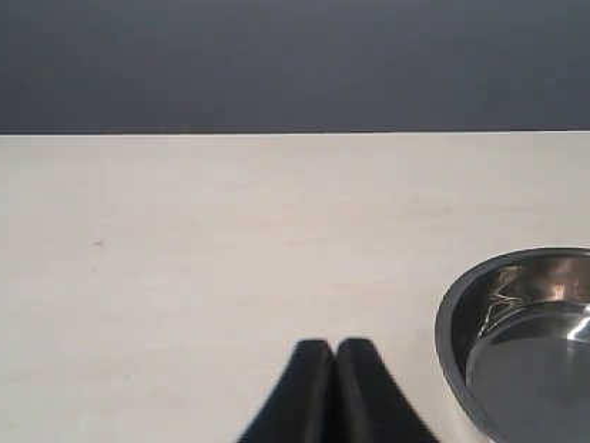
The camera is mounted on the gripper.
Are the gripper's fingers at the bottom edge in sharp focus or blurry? The gripper's fingers look blurry.
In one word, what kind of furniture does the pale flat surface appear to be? Table
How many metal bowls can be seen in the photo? Just one
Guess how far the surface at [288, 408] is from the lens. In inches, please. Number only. 3.7
